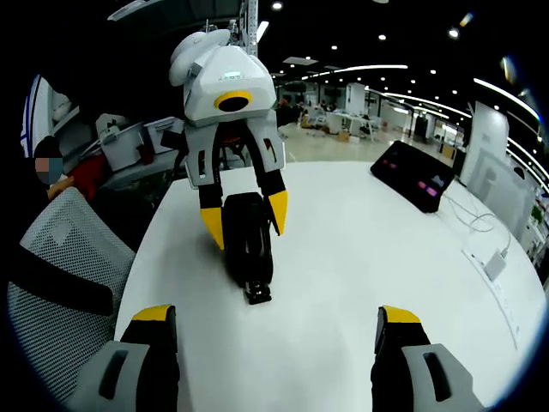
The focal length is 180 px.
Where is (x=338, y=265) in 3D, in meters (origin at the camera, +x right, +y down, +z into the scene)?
(0.078, 0.059, 0.214)

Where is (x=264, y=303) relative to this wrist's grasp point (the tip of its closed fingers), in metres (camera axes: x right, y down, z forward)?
(-0.017, 0.028, 0.052)

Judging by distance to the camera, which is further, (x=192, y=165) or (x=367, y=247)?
(x=367, y=247)

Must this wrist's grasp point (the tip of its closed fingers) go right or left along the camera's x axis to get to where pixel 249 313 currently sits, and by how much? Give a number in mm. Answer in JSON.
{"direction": "left", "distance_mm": 32}

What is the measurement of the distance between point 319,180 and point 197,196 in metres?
0.278

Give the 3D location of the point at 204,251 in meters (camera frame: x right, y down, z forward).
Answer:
(-0.103, 0.046, 0.245)

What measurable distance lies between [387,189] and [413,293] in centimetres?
29.3

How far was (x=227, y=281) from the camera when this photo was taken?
8.05 inches

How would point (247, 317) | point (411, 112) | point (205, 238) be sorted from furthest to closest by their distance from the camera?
1. point (411, 112)
2. point (205, 238)
3. point (247, 317)

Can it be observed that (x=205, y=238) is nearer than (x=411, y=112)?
Yes

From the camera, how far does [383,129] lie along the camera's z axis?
405.0cm

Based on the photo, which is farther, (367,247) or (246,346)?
(367,247)

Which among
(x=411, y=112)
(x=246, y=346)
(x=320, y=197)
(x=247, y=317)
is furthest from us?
(x=411, y=112)

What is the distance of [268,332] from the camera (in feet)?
0.494

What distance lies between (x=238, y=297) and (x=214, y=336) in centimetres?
5.4

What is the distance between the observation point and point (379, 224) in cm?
27.9

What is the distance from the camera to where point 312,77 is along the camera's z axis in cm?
430.5

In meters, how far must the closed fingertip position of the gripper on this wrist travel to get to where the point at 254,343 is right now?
0.063

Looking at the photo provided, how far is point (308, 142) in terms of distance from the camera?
10.676 ft

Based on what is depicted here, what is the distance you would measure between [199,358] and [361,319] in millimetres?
167

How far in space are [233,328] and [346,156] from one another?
2908 mm

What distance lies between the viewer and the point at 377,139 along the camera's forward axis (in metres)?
3.663

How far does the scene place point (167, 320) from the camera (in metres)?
0.077

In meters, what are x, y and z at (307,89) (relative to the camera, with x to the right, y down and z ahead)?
(0.953, -3.973, 4.500)

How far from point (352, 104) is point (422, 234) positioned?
548.8 cm

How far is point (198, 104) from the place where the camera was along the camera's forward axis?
102 mm

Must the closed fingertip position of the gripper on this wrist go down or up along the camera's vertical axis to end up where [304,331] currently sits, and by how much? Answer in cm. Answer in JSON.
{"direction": "down", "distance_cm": 4.7}
